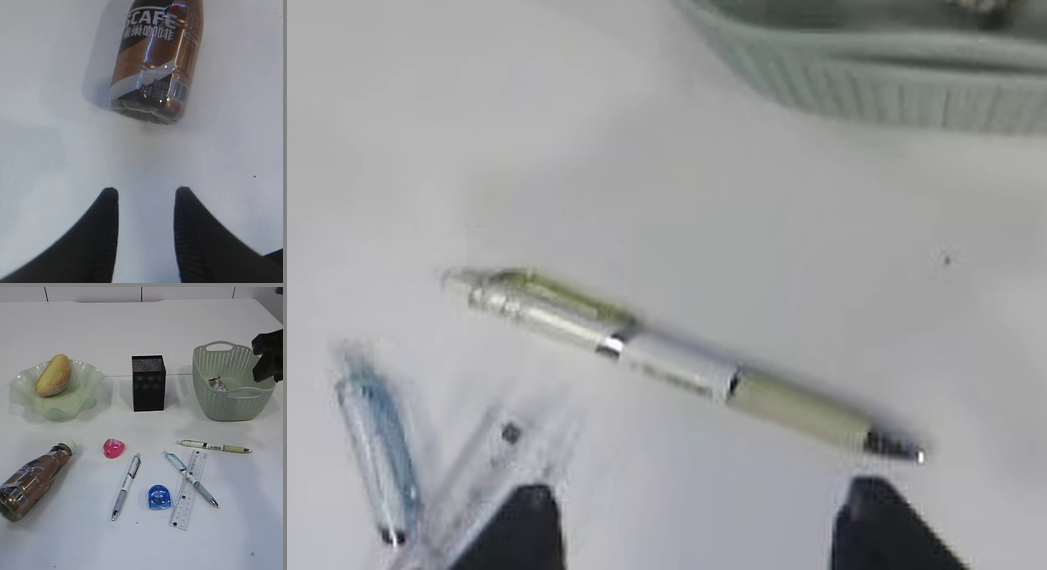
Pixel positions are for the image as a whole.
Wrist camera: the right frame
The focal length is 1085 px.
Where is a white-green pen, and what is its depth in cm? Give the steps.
Location: (684, 366)
Edge pixels: (457, 270), (923, 459)
Apparent span = √((923 - 457)² + (459 - 270)²) = 503 px
Actual span ≈ 14.7 cm
Distance from the camera = focal length × actual span / apparent span = 1085 × 14.7 / 503 = 31.7 cm
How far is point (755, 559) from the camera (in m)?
0.30
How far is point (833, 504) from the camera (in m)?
0.30
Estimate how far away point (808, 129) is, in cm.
32.0
